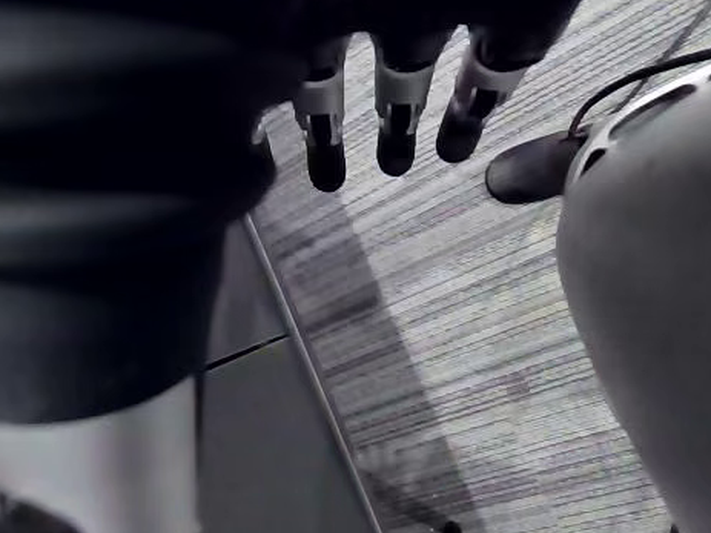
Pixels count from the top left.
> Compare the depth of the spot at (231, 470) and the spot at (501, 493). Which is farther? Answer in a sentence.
Of the spot at (231, 470) and the spot at (501, 493), the one sitting further away is the spot at (501, 493).
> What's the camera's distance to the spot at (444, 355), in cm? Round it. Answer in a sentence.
The distance from the camera to the spot at (444, 355) is 65cm.
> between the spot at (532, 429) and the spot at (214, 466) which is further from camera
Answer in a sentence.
In terms of distance to the camera, between the spot at (532, 429) and the spot at (214, 466) the larger belongs to the spot at (532, 429).
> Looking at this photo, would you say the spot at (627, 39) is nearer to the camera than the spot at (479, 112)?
No
